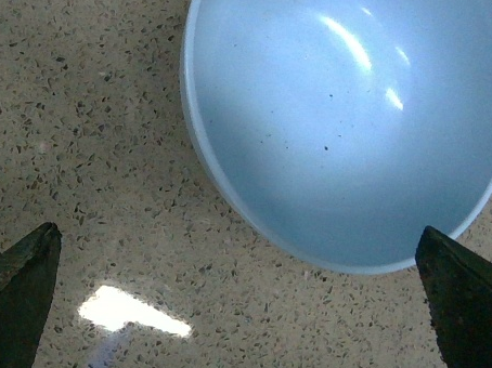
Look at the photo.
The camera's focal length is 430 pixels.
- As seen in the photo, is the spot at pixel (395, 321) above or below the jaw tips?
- Below.
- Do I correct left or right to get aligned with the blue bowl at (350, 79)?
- Right.
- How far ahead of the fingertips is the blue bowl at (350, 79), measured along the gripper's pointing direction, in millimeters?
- About 113 millimeters.
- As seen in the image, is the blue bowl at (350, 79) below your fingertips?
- No.
